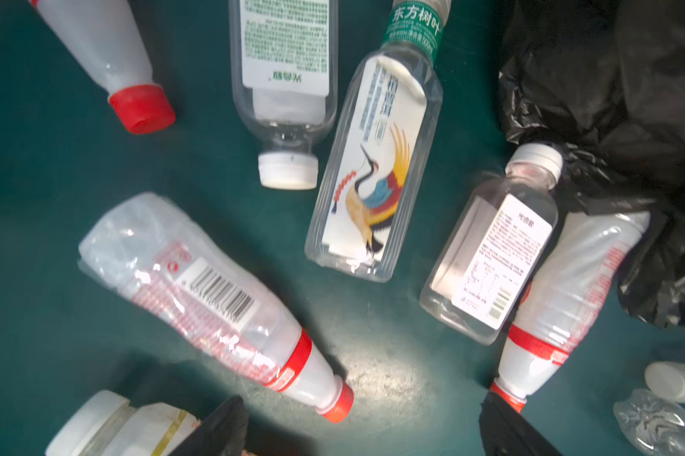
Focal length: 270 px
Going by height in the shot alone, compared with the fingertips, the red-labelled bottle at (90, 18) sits higher.
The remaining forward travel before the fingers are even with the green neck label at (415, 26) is 16.5 cm.
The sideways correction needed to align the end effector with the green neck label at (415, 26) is 4.0 cm right.
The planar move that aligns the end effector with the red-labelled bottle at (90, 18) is 14.4 cm left and 12.7 cm up.
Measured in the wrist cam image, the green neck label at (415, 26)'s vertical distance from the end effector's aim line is 13.3 cm up.
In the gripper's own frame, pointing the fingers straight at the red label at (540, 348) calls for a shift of 15.8 cm right and 9.2 cm down.
